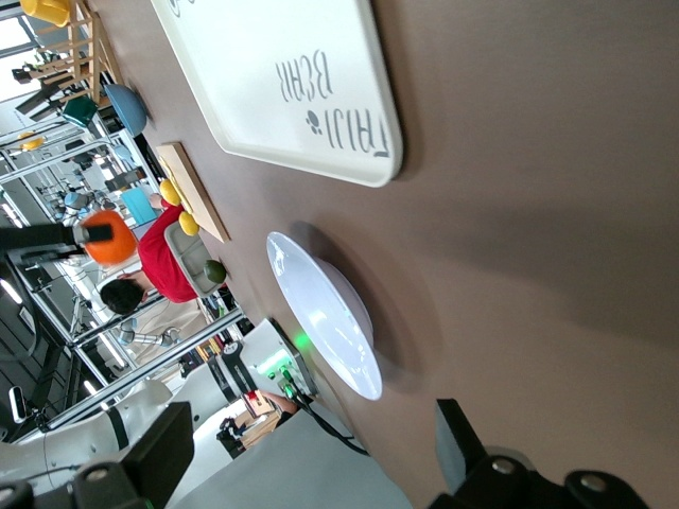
> Depth reading at the plate at column 324, row 301? Tell me briefly.
Its depth is about 0.507 meters.
